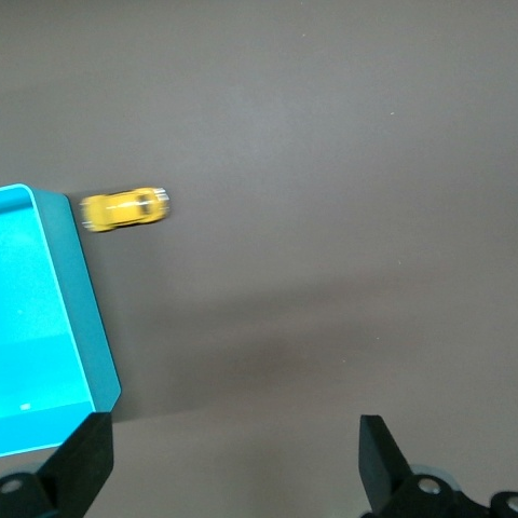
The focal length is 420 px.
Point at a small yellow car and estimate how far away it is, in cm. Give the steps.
Location: (139, 205)
Edges: (83, 216), (169, 201)
Size in the image = √((169 − 83)² + (216 − 201)²) = 87 px
True size ≈ 11.5 cm
Distance from the camera = focal length × true size / size in the image = 420 × 11.5 / 87 = 55.5 cm
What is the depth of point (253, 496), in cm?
64.1
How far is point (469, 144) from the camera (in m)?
0.548
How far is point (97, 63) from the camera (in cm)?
54.1
